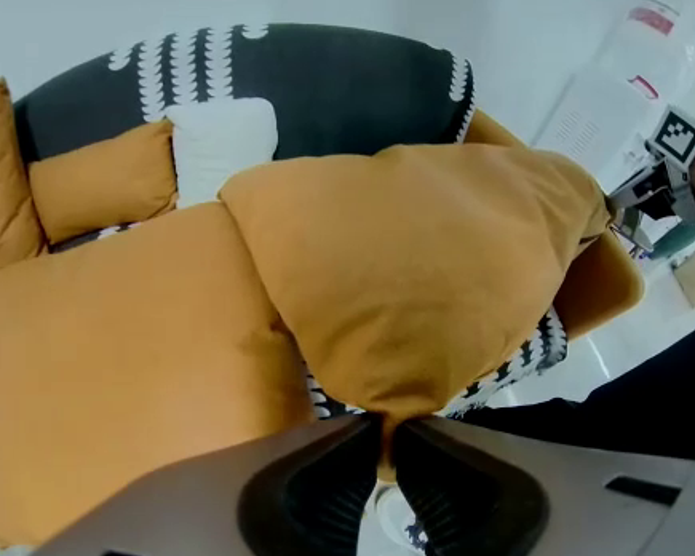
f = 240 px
1. Tell me the distance from the viewpoint to the point at column 476, row 125. [centimeters] Answer in a sentence.
The point at column 476, row 125 appears at a camera distance of 49.9 centimetres.
2. Camera distance of the point at column 243, row 301 in centimeters? Answer in a sentence.
From the lens, the point at column 243, row 301 is about 19.9 centimetres away.
3. Give me the depth of the point at column 360, row 127. [centimeters] Answer in a sentence.
The point at column 360, row 127 appears at a camera distance of 50.2 centimetres.
4. Calculate the distance from the point at column 360, row 127 to the point at column 476, row 125. [centimeters] Answer in a sentence.
The vector from the point at column 360, row 127 to the point at column 476, row 125 has a length of 29.5 centimetres.
5. More than 20 centimetres between the camera and the point at column 189, row 109?
yes
6. What distance separates the point at column 200, row 313 from the camera in centimeters? Answer in a sentence.
The depth of the point at column 200, row 313 is 19.2 centimetres.
7. For the point at column 261, row 112 and the point at column 499, row 90, which is farther from the camera? Answer in a sentence.
Of the point at column 261, row 112 and the point at column 499, row 90, the camera is farther from the point at column 499, row 90.
